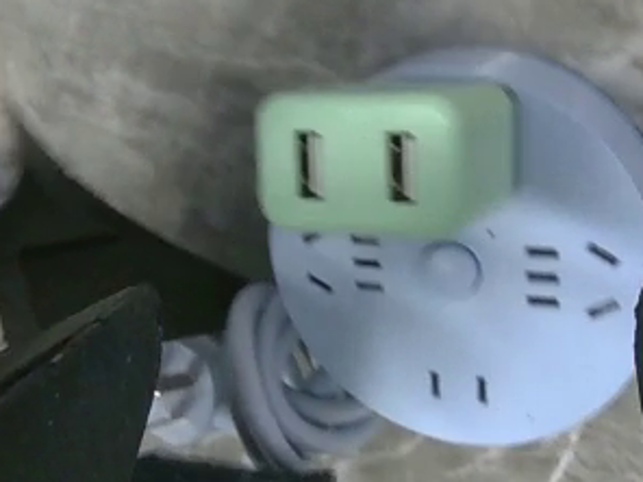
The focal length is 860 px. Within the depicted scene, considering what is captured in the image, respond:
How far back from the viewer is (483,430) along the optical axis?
221mm

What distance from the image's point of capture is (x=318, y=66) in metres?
0.238

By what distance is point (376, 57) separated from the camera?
8.97 inches

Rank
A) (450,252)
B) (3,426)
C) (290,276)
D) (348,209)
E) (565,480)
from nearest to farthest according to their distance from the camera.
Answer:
(3,426)
(348,209)
(450,252)
(290,276)
(565,480)

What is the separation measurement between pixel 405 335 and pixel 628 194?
69 millimetres

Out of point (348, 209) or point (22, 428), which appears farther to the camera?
point (348, 209)

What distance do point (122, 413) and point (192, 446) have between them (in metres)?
0.207

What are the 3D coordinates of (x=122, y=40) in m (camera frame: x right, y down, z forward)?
(-0.060, -0.062, 0.268)

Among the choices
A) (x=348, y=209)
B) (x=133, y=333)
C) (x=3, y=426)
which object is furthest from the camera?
(x=348, y=209)

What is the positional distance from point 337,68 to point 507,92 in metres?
0.066

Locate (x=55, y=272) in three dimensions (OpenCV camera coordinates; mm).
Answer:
(-69, 8, 232)

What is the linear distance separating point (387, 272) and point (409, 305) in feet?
0.033

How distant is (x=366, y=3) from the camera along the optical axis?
0.222 metres

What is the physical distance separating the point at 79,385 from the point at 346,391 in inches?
5.56

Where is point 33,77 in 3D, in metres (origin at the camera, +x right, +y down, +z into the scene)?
(-0.095, -0.055, 0.293)

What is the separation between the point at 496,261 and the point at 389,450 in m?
0.114

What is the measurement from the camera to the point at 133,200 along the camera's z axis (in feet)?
0.975

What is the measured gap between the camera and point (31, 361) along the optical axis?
0.113m

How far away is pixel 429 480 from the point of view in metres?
0.291

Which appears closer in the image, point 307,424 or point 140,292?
point 140,292

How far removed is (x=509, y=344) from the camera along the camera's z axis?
209mm

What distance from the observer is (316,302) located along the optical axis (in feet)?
0.759

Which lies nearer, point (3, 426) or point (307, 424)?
point (3, 426)
